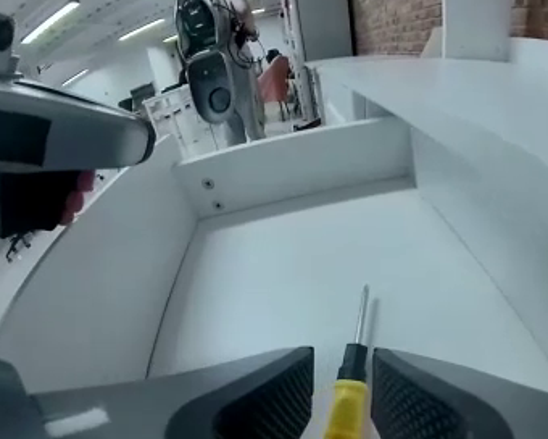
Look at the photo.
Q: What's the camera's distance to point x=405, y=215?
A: 9.1 in
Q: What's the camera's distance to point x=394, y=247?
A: 7.9 in
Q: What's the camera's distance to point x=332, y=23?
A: 79.2 in
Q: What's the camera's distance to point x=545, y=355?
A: 3.1 in
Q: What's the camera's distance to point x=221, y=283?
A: 9.3 in
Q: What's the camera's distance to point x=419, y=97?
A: 4.3 in
